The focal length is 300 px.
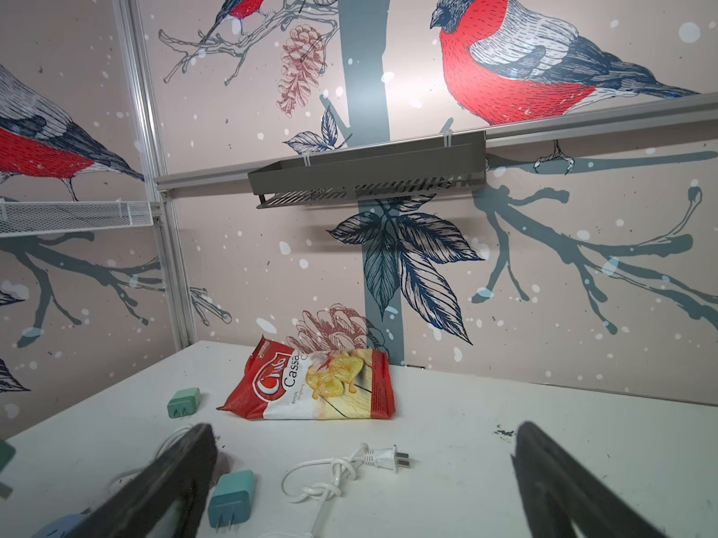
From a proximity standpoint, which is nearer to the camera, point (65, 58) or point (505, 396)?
point (505, 396)

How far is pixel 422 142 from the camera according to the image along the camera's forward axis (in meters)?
0.528

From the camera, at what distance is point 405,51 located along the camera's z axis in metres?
0.563

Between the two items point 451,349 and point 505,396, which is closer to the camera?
point 505,396

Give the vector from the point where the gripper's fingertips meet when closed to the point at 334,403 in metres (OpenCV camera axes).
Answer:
(-0.039, 0.155, 0.400)

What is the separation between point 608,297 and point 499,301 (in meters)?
0.171

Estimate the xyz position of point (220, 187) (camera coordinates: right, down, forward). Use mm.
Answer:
(-352, -195, 773)

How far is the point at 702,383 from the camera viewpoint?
0.478 m

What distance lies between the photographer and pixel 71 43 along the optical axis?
2.144ft

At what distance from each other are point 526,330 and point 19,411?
3.196 ft

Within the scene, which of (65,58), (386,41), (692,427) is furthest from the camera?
(65,58)

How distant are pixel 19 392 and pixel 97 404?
14.2 centimetres

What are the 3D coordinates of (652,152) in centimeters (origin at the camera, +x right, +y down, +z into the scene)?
(45.0, -16.8, 45.0)

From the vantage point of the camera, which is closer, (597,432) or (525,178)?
(597,432)

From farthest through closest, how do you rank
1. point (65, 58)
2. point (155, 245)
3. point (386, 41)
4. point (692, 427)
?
point (155, 245) > point (65, 58) > point (386, 41) > point (692, 427)

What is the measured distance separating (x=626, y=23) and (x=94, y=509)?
0.949m

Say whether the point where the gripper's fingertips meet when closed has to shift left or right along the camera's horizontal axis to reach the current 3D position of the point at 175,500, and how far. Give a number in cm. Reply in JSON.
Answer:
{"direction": "left", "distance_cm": 4.7}

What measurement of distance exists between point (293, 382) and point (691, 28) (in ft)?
2.560

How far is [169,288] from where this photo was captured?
85.1 centimetres

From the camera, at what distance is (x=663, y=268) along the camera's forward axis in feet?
1.548

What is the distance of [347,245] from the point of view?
0.679 meters

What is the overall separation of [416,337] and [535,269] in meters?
0.264

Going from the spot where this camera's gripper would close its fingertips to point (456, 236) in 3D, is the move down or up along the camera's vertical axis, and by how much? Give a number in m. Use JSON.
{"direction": "up", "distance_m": 0.110}

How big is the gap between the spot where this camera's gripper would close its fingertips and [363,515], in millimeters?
323

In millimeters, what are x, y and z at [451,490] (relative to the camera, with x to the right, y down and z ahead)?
(111, 246, 362)

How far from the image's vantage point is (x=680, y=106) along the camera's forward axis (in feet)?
1.293

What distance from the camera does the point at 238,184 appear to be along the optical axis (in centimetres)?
75.3
